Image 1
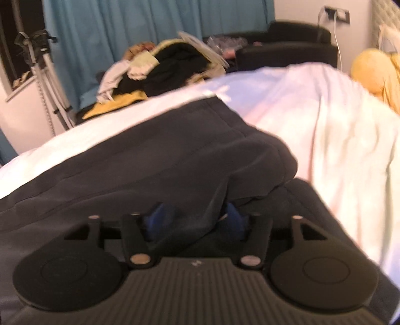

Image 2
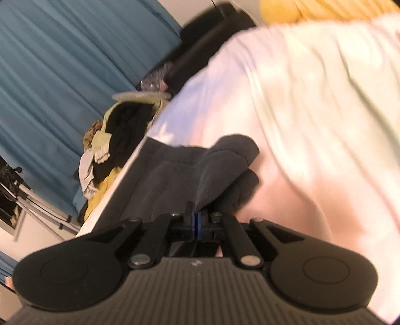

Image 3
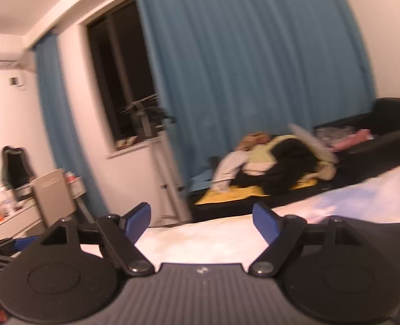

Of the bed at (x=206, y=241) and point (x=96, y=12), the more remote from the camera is point (x=96, y=12).
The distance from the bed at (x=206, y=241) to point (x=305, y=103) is 124.3 cm.
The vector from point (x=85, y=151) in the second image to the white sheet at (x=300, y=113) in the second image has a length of 121.8 cm.
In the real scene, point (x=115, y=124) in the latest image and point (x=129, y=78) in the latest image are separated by 45.6 cm, point to point.
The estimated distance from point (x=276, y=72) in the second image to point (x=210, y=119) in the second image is 13.7 cm.
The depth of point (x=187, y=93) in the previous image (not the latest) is 41.3 cm.
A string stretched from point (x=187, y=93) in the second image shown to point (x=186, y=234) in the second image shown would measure 37.8 cm.
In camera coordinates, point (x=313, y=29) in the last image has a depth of 115.7 cm.
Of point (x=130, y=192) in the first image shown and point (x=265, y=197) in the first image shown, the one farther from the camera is point (x=130, y=192) in the first image shown.
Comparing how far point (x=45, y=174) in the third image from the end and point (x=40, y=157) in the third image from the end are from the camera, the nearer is point (x=45, y=174) in the third image from the end.
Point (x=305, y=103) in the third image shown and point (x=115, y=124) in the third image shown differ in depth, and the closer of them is point (x=305, y=103) in the third image shown.
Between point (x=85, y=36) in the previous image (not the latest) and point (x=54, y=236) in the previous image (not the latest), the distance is 160.5 cm.
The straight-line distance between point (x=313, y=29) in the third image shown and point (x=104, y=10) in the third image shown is 191.4 cm.
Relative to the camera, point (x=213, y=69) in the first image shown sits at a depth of 87.4 cm.
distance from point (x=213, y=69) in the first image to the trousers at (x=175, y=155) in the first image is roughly 80.5 cm
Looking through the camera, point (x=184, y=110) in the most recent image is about 149.4 cm away.
